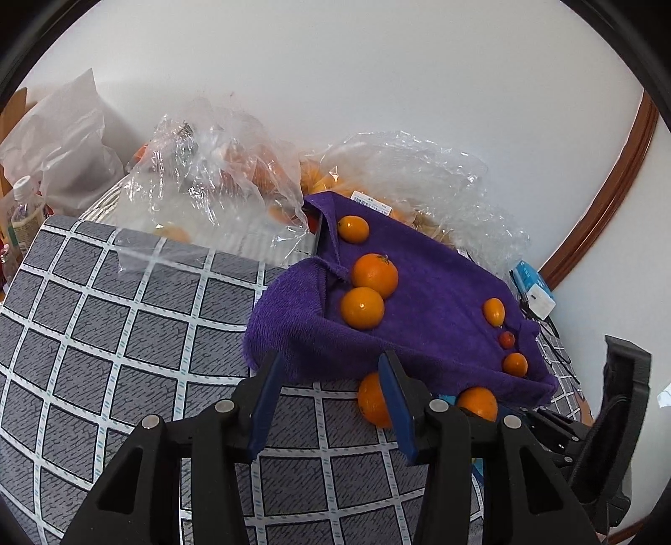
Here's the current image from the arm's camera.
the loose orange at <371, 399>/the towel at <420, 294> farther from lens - the towel
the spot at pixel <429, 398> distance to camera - 8.1 centimetres
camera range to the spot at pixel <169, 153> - 17.8 centimetres
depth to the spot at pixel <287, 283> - 15.2 centimetres
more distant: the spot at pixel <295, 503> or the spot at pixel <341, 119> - the spot at pixel <341, 119>
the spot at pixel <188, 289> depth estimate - 15.9 centimetres
